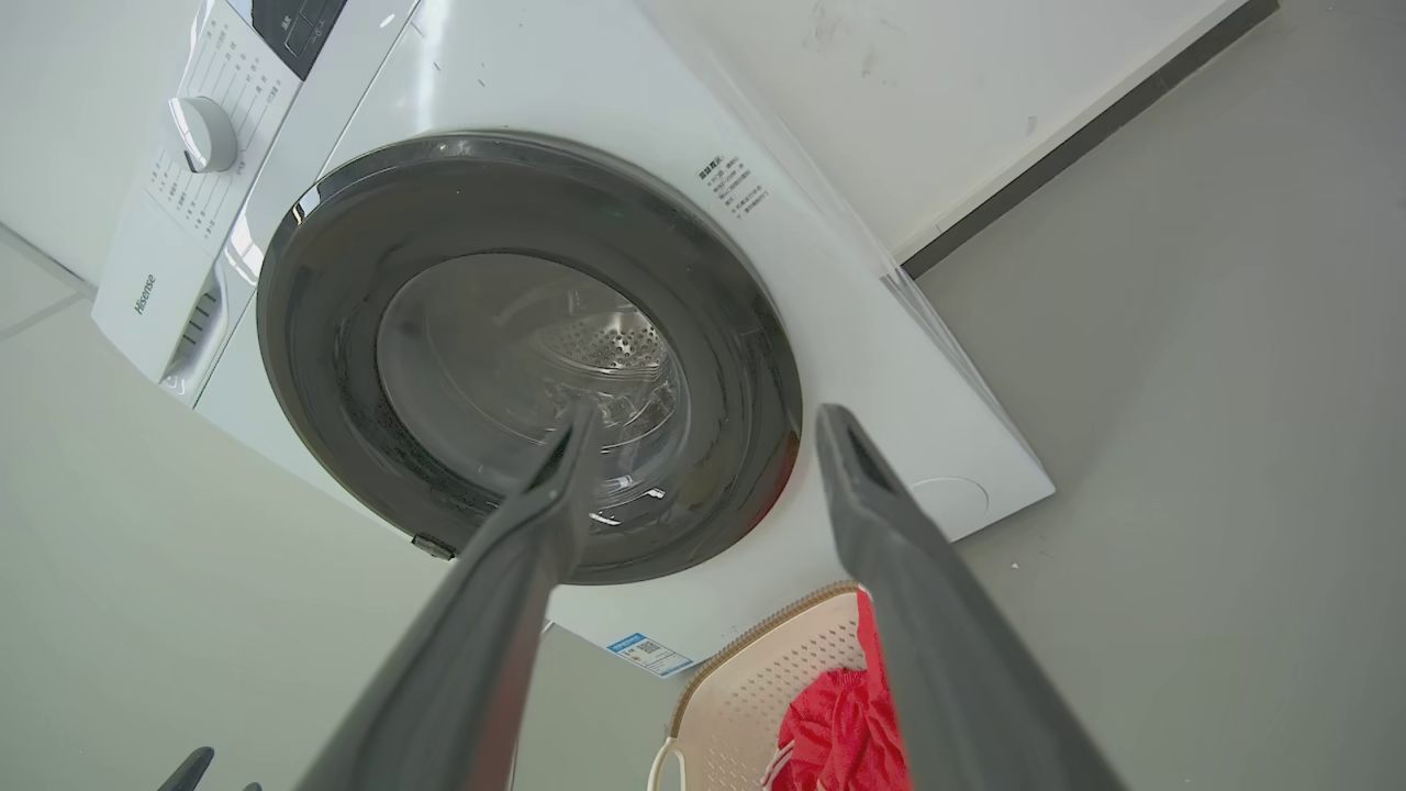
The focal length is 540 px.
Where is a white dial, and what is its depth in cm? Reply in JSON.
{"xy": [205, 135], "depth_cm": 39.3}
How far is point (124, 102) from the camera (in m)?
0.897
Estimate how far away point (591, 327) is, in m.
0.538
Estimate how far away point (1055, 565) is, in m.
0.556
